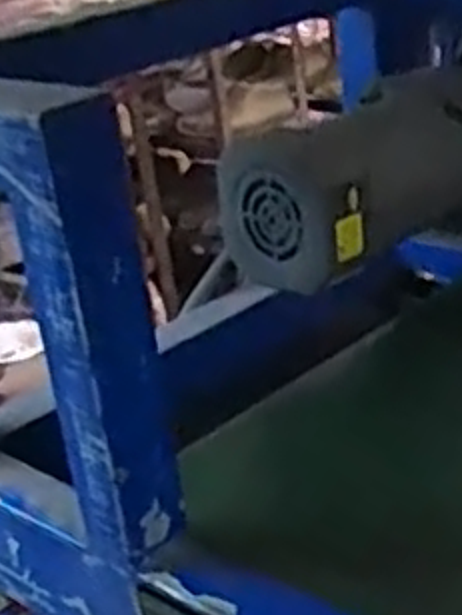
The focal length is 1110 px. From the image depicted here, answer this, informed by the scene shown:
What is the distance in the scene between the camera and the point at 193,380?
817 millimetres

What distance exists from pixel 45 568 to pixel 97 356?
7.18 inches

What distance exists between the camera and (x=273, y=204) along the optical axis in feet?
2.443

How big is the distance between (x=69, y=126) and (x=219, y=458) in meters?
0.256

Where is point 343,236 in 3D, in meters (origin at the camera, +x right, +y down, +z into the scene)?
(0.072, -0.045, 0.722)

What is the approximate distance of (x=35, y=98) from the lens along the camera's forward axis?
0.488 metres

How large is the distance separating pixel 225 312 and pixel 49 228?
0.358 metres

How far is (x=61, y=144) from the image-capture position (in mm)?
495

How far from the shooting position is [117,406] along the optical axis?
53.4 centimetres

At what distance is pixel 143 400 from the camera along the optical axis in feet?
1.768

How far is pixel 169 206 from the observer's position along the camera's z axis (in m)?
2.445

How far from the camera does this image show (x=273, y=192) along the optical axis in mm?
745

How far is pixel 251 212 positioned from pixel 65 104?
27.6 cm

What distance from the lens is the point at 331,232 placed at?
28.65 inches

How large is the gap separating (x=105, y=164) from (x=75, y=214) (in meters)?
0.030

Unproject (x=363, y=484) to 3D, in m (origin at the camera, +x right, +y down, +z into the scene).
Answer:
(0.082, 0.110, 0.680)

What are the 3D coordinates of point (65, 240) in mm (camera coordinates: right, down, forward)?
(-72, -29, 499)

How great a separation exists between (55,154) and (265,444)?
267mm
